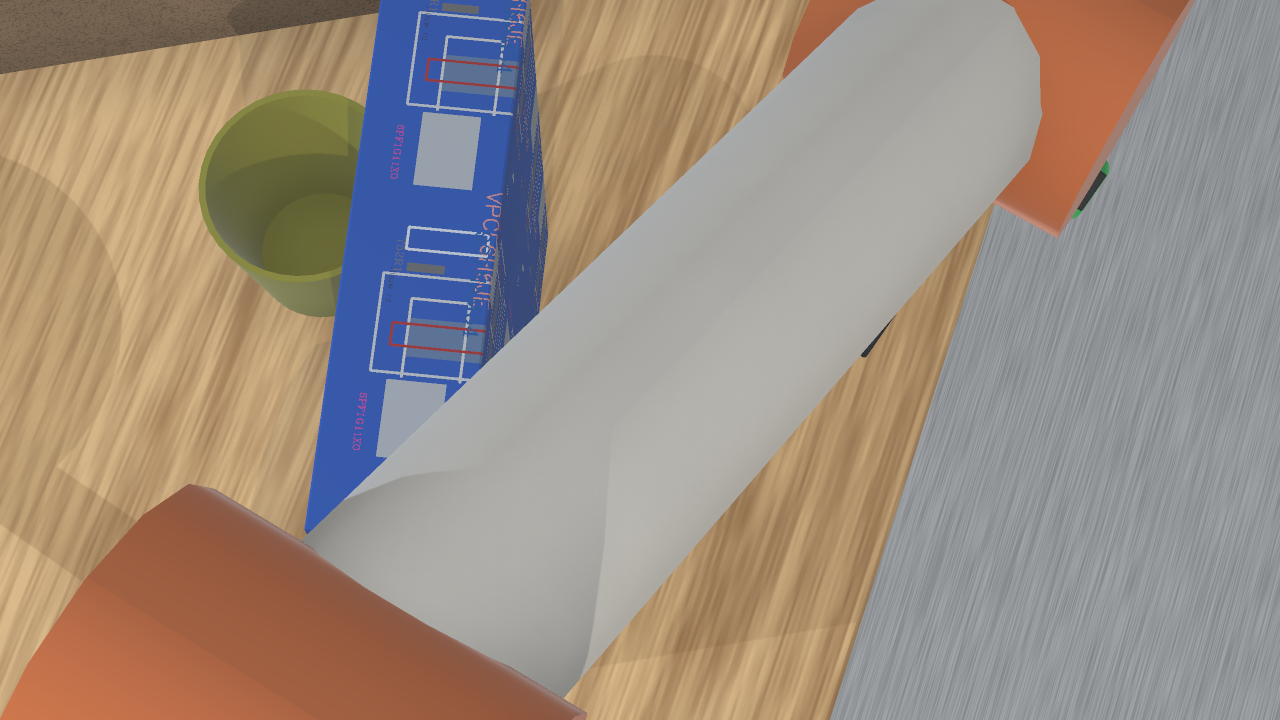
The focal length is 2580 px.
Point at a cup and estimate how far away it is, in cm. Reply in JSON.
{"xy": [286, 193], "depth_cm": 122.9}
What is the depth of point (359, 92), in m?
1.259
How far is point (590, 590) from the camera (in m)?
0.542
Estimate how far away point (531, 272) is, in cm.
114.6
